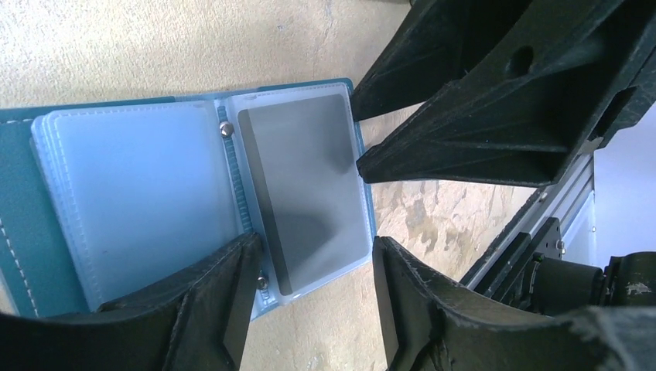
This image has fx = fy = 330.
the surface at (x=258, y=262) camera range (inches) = 5.8
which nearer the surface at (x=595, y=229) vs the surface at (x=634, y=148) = surface at (x=634, y=148)
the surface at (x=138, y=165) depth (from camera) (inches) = 4.6
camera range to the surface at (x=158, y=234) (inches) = 4.8
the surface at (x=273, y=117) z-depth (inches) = 5.7
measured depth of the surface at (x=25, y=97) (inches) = 4.0
